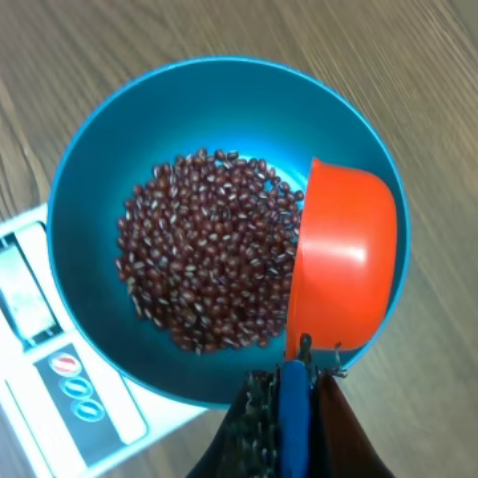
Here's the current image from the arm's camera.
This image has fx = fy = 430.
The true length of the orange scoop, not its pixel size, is 5.5 cm.
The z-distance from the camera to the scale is 24.2 cm.
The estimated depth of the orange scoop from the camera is 12.2 cm.
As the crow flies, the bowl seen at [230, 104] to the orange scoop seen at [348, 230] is 14.9 cm.
